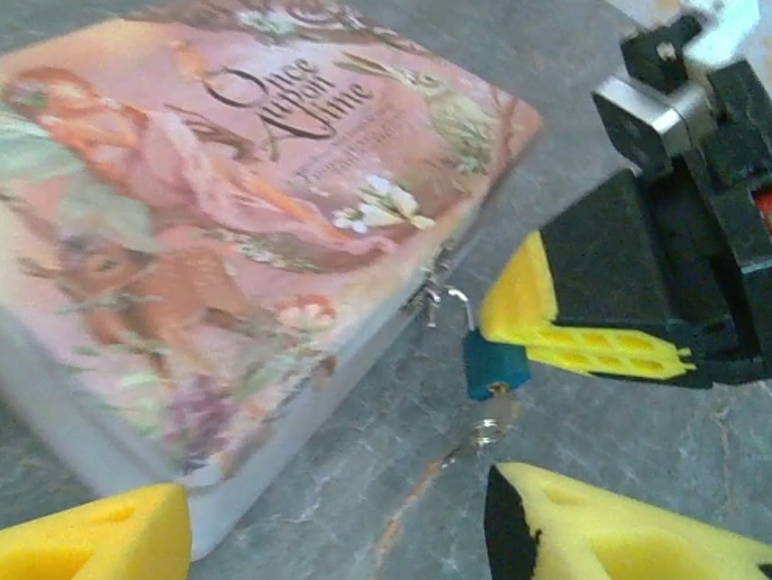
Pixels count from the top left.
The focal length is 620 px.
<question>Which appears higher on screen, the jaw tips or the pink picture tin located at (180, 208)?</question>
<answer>the pink picture tin located at (180, 208)</answer>
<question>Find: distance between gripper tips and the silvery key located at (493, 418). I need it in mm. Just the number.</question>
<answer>199</answer>
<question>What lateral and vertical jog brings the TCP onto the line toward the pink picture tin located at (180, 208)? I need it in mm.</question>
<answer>left: 52, then up: 2</answer>
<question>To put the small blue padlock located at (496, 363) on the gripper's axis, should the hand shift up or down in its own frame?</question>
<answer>down</answer>
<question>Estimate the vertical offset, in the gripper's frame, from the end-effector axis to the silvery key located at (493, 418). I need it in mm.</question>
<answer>down: 108</answer>
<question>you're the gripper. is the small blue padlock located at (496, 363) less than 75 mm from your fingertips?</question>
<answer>no</answer>
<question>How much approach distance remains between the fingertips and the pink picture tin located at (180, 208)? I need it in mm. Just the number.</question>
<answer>120</answer>
